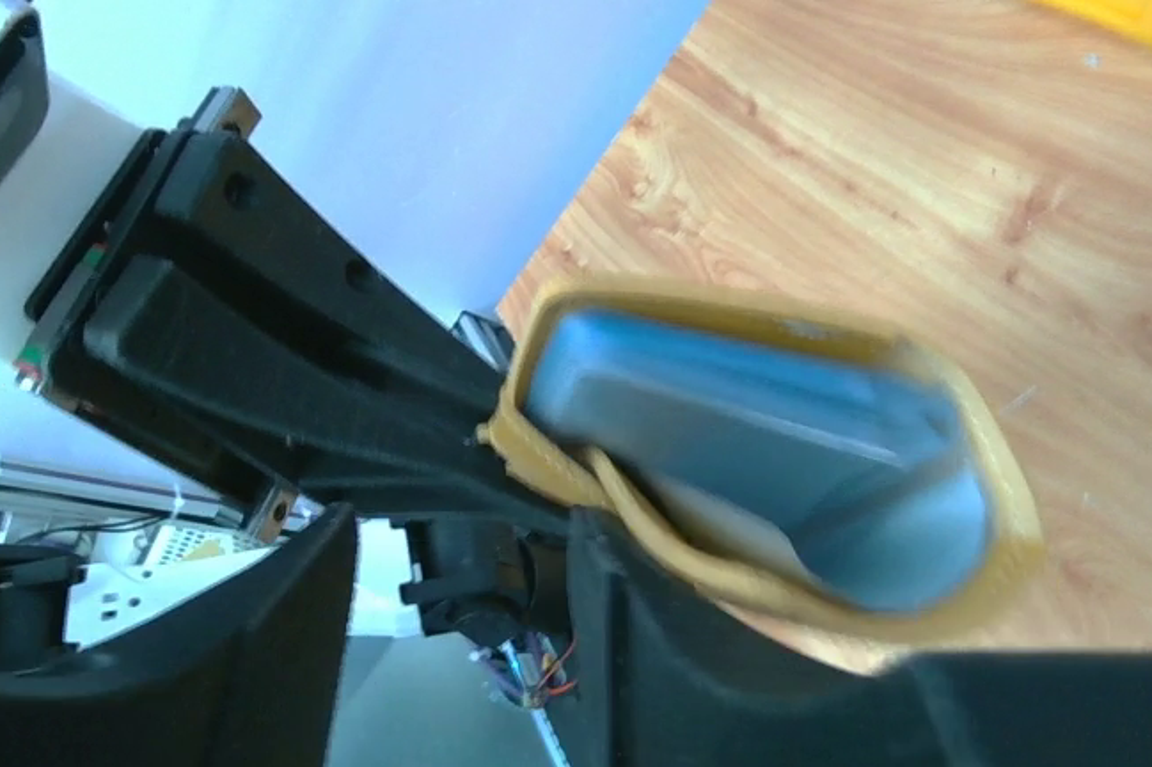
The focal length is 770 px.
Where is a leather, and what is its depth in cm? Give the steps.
Position in the image: (749, 585)
Edges: (503, 387), (1040, 524)
Span in the image = √((1040 - 503)² + (524 - 387)²) = 554 px
True span ≈ 8.8 cm
Depth = focal length · true span / span in the image = 770 · 8.8 / 554 = 12.2 cm
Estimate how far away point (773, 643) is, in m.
0.08
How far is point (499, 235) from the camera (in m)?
0.70
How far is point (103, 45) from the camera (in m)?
0.50
